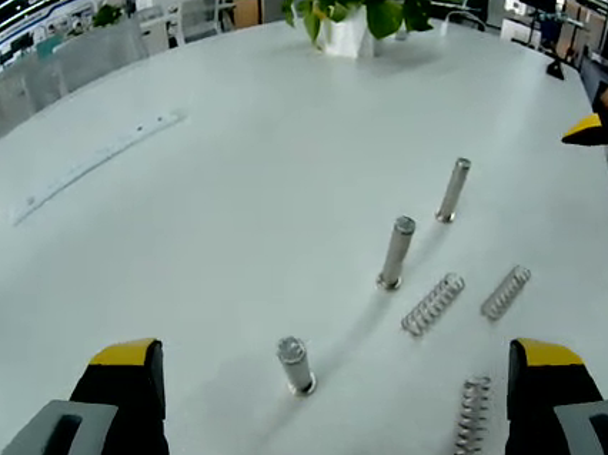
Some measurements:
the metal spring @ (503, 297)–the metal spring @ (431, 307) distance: 55 mm
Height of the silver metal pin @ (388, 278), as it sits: 58 mm
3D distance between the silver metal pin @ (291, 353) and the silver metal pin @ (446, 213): 182 mm
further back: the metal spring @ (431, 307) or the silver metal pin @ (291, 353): The metal spring
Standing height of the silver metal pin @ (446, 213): 57 mm
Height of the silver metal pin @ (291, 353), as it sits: 58 mm
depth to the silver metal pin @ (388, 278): 192 mm
